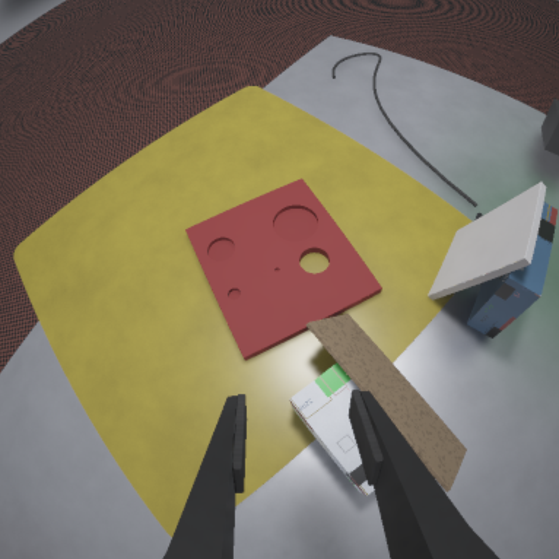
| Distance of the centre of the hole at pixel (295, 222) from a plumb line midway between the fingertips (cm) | 22.3 cm |
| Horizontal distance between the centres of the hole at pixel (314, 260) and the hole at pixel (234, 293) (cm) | 8.6 cm |
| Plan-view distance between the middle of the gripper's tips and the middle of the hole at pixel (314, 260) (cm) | 17.6 cm |
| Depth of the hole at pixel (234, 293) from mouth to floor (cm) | 0.5 cm |
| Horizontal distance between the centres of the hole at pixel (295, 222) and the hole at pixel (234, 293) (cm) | 10.2 cm |
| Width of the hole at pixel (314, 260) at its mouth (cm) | 3.0 cm |
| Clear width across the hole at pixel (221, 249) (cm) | 3.0 cm |
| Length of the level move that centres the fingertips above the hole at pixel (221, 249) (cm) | 21.0 cm |
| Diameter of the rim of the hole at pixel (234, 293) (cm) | 1.3 cm |
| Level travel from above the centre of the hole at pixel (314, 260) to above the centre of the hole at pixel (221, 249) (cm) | 9.8 cm |
